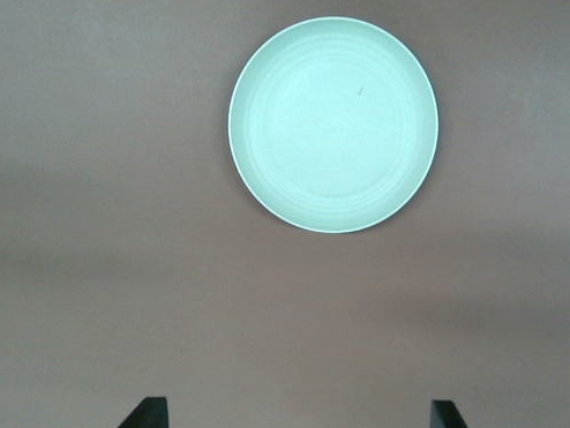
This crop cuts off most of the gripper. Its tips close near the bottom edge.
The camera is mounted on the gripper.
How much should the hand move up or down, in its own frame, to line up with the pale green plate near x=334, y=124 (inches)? 6.2 in up.
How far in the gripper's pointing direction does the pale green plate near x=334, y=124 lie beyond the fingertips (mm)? Approximately 357 mm.
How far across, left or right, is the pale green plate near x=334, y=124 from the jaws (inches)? 0.6 in right.
